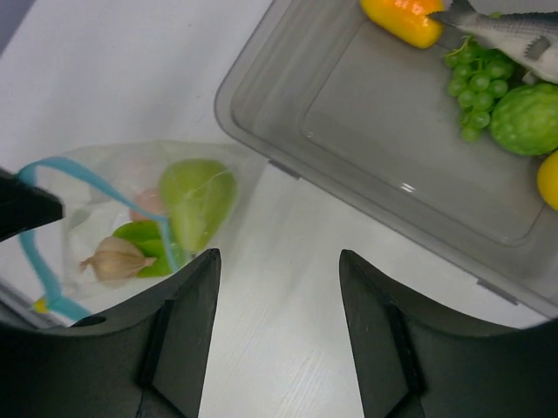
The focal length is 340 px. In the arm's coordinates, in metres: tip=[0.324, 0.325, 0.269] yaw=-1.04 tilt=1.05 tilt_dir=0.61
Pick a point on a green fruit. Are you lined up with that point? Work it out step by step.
Green fruit: pixel (524, 125)
Spot straight below the gripper: (314, 267)
Gap right in the picture ≈ 0.210 m
Gap up in the picture ≈ 0.131 m
Picture right, in the arm's axes = (cos(yaw), sin(yaw)) = (cos(-1.04), sin(-1.04)) = (0.506, -0.862)
Picture up, in the arm's axes = (-sin(yaw), cos(yaw)) = (0.862, 0.506)
Move = gap right * picture right + gap up * picture up = 0.210 * (0.506, -0.862) + 0.131 * (0.862, 0.506) = (0.219, -0.115) m
Target = tip + move = (0.324, 0.325) + (0.219, -0.115) = (0.543, 0.210) m
Distance to move = sqrt(0.219^2 + (-0.115)^2) = 0.247 m
Lined up (within 0.02 m)? 0.247 >= 0.02, so no
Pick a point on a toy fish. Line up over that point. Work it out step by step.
Toy fish: pixel (526, 37)
Spot straight below the gripper: (314, 267)
Gap right in the picture ≈ 0.210 m
Gap up in the picture ≈ 0.210 m
Picture right, in the arm's axes = (cos(yaw), sin(yaw)) = (cos(-1.04), sin(-1.04)) = (0.506, -0.862)
Picture up, in the arm's axes = (-sin(yaw), cos(yaw)) = (0.862, 0.506)
Move = gap right * picture right + gap up * picture up = 0.210 * (0.506, -0.862) + 0.210 * (0.862, 0.506) = (0.287, -0.075) m
Target = tip + move = (0.324, 0.325) + (0.287, -0.075) = (0.611, 0.250) m
Distance to move = sqrt(0.287^2 + (-0.075)^2) = 0.297 m
Lined up before moving (within 0.02 m)? 0.297 >= 0.02, so no
